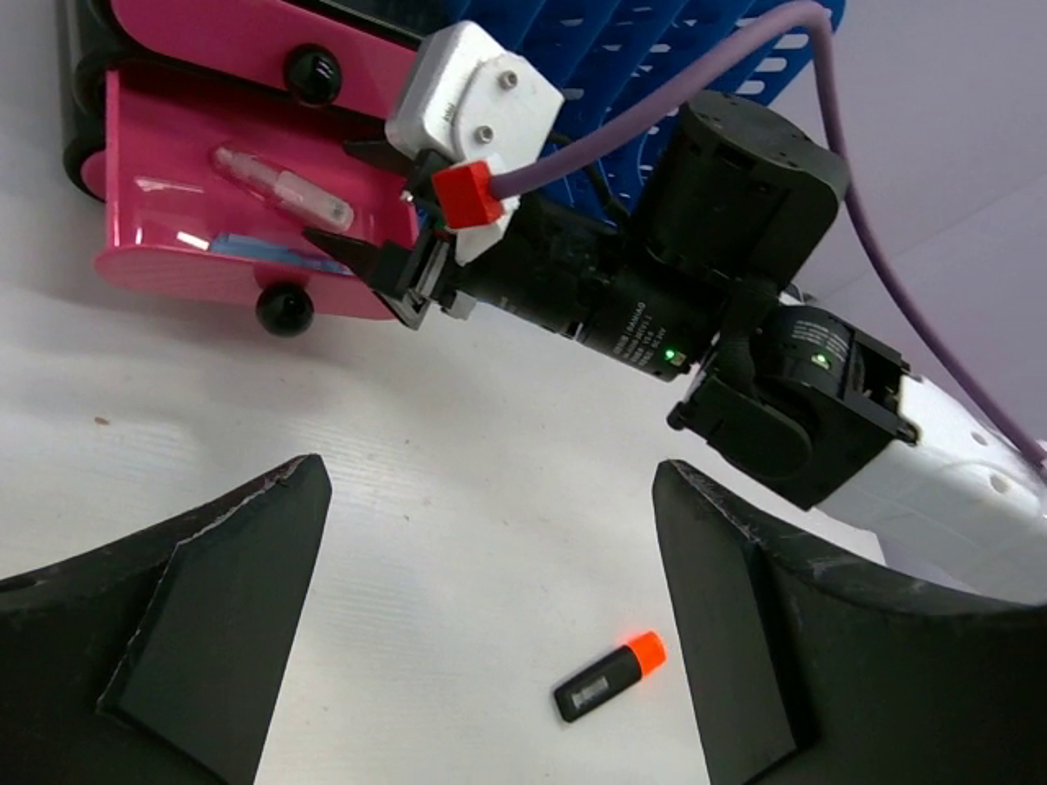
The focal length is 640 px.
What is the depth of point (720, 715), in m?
0.10
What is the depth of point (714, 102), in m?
0.23
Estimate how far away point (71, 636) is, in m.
0.07
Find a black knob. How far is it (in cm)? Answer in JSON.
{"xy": [311, 69], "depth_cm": 32.5}
